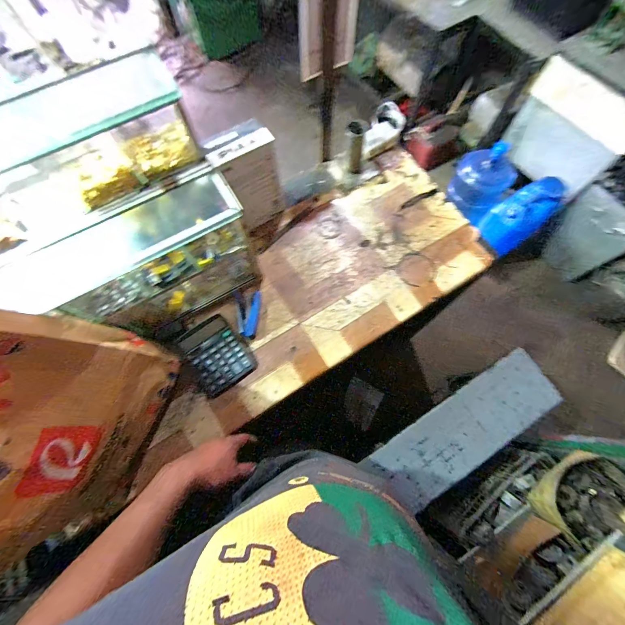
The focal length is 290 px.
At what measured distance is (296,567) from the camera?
0.227 metres

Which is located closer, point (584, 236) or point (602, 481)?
point (602, 481)

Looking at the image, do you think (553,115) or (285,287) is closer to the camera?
(285,287)

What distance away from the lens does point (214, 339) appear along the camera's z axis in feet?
2.130

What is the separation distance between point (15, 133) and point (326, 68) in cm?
89.0

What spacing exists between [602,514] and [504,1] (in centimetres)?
208.3

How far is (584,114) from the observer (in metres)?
1.341

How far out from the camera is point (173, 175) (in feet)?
1.657

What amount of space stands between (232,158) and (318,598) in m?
0.638

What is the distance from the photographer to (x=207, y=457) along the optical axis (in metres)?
0.495

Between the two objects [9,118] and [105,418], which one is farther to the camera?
[9,118]

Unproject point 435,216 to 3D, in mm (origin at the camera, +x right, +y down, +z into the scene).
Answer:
(335, -263, 806)

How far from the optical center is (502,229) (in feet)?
4.795

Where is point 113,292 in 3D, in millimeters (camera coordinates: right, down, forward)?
(-368, -36, 546)

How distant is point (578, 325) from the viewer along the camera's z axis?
162.8cm

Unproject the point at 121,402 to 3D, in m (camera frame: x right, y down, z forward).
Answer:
(-0.314, 0.147, 0.484)

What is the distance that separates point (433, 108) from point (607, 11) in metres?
0.729

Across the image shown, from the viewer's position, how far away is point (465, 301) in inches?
42.15

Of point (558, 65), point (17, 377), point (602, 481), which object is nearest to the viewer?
point (17, 377)

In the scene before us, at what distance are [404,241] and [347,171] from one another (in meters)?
0.272

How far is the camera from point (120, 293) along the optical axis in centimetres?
54.5

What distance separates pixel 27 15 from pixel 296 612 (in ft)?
7.008

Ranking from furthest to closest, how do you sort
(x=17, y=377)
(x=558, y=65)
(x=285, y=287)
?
(x=558, y=65), (x=285, y=287), (x=17, y=377)
